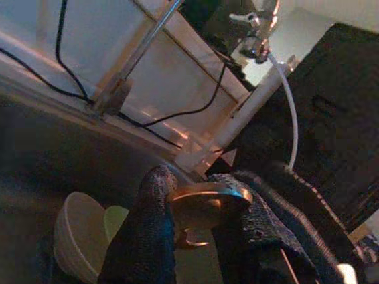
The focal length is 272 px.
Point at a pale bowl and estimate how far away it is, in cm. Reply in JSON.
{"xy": [80, 233], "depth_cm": 41.6}
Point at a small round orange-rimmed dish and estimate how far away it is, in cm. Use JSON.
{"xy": [207, 200], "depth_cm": 7.5}
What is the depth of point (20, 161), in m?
0.417
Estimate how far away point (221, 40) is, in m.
0.597
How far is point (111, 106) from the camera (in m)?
0.449
